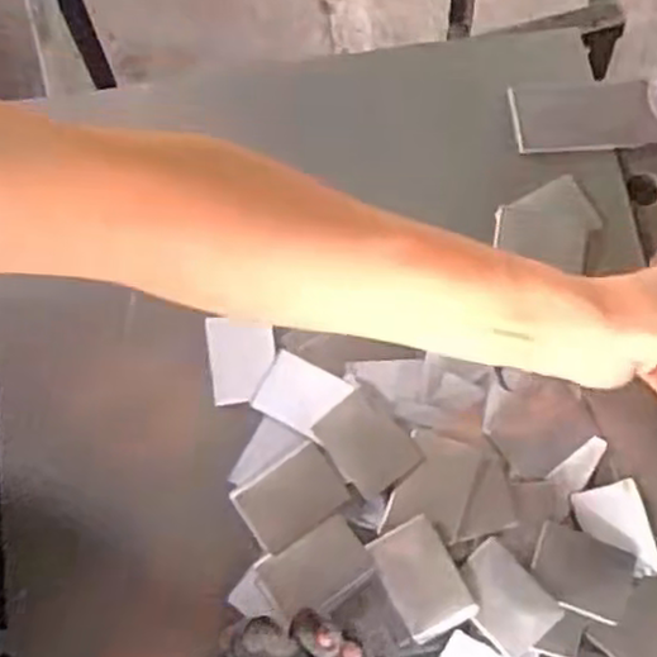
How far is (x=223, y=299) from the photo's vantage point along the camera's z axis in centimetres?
35.2

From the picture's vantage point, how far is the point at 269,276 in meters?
0.345

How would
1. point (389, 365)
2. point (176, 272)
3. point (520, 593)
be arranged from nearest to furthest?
point (176, 272), point (520, 593), point (389, 365)

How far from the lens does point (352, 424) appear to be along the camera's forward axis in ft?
1.461

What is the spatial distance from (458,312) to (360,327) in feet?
0.132

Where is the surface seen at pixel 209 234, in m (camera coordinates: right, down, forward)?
(-0.044, -0.035, 0.337)

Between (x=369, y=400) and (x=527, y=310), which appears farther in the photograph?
(x=369, y=400)

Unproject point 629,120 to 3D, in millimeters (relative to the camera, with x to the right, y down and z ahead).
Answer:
(172, -119, 508)

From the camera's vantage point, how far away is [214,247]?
33.9 cm

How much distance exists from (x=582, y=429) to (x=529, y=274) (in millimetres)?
125

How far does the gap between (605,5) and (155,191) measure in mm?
611

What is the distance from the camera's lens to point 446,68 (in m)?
0.516

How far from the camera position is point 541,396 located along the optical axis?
1.460 ft

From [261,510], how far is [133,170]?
190mm

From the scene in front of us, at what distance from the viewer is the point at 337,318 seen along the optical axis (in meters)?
0.357

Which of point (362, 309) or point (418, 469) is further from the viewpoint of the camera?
point (418, 469)

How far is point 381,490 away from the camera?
43.4cm

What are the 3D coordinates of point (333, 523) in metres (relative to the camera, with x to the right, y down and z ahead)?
(0.003, 0.095, 0.435)

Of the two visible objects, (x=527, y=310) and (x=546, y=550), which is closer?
(x=527, y=310)

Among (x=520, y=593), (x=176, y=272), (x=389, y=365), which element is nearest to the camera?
(x=176, y=272)

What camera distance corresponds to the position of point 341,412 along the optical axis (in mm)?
447

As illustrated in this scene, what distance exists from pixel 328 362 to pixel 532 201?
14.6 cm

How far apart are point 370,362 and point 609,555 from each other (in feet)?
0.493
